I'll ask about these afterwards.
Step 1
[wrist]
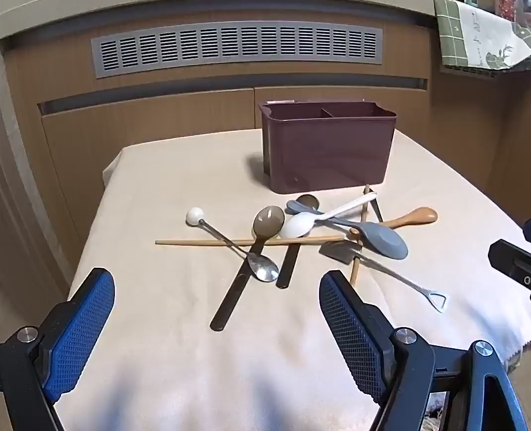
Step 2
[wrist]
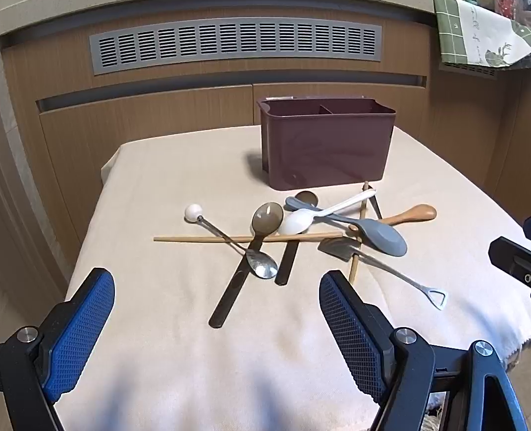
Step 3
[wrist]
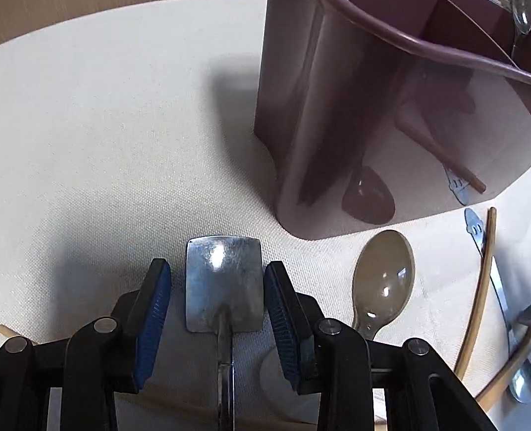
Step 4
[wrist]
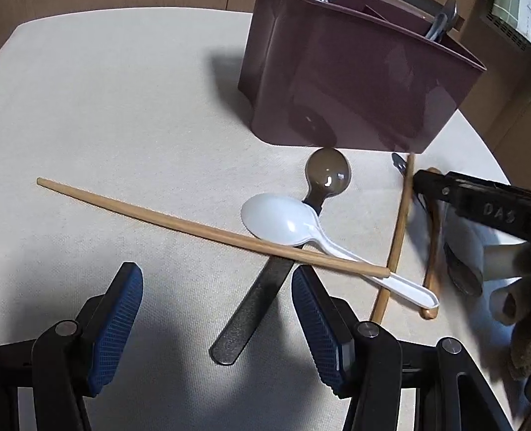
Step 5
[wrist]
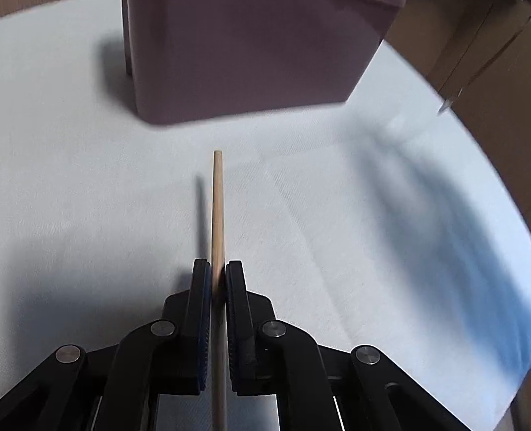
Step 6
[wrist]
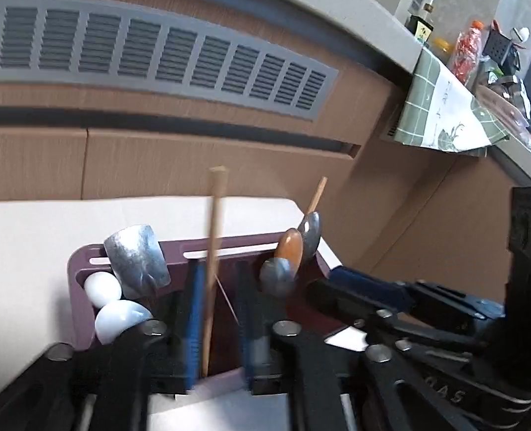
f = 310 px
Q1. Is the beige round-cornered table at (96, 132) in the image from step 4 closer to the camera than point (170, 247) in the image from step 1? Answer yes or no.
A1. yes

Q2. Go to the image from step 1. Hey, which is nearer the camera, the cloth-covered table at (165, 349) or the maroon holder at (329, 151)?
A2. the cloth-covered table

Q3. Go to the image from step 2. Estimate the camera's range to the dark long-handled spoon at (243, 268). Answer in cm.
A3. approximately 29.4 centimetres

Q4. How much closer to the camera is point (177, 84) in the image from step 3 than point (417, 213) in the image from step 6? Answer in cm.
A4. 66.3 centimetres

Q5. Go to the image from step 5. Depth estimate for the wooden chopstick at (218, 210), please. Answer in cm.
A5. approximately 14.3 centimetres

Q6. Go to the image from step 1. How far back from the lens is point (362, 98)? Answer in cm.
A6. approximately 61.9 centimetres

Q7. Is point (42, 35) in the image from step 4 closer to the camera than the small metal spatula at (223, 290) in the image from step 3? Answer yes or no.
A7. no

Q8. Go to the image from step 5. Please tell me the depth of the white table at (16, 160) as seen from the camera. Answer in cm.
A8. approximately 13.6 centimetres

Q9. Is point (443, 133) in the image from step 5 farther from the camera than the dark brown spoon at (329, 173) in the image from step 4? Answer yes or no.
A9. yes

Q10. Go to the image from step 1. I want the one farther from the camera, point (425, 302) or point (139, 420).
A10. point (425, 302)

